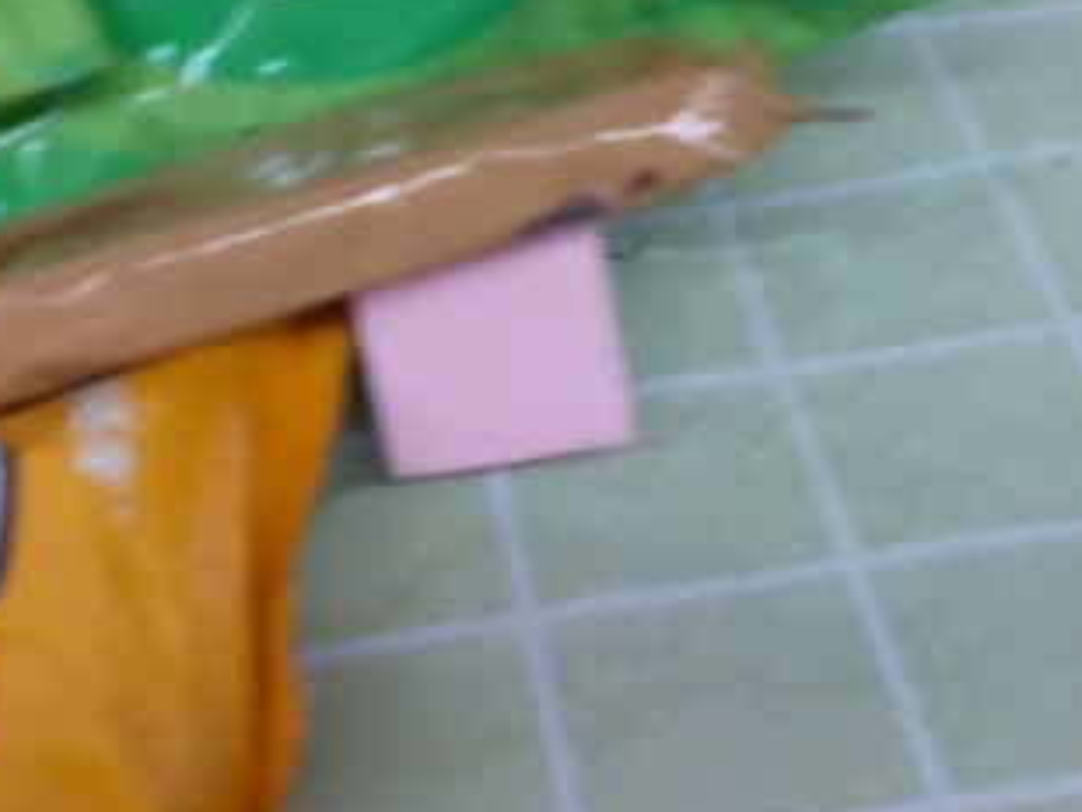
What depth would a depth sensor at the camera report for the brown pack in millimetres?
278
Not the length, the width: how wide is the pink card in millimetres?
38
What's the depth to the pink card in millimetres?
297
